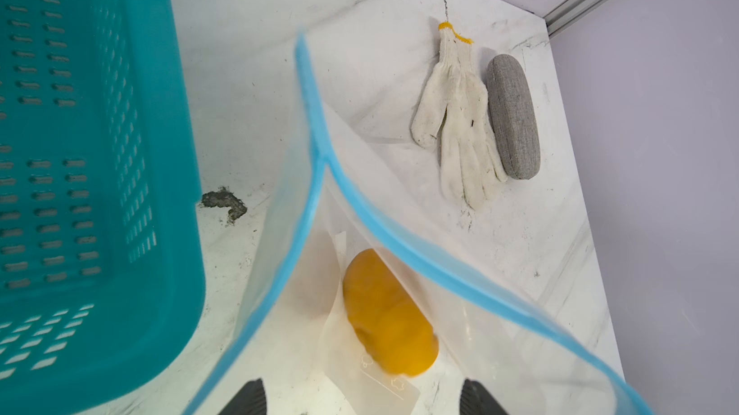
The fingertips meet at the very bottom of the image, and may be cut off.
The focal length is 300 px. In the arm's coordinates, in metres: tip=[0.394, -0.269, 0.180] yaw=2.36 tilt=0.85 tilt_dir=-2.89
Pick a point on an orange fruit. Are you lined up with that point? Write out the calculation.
Orange fruit: at (391, 325)
Spot straight below the gripper: (256, 347)
Gap right in the image ≈ 0.067 m
Gap up in the image ≈ 0.016 m
Image right, in the arm's axes = (cos(yaw), sin(yaw)) = (cos(2.36), sin(2.36)) = (-0.710, 0.704)
Image up, in the arm's axes = (-sin(yaw), cos(yaw)) = (-0.704, -0.710)
Move = gap right × image right + gap up × image up = 0.067 × (-0.710, 0.704) + 0.016 × (-0.704, -0.710) = (-0.059, 0.036) m
New position = tip + move = (0.394, -0.269) + (-0.059, 0.036) = (0.335, -0.233) m
Distance to move = √((-0.059)² + 0.036²) = 0.069 m
Lined up (within 0.02 m)? 0.069 ≥ 0.02, so no
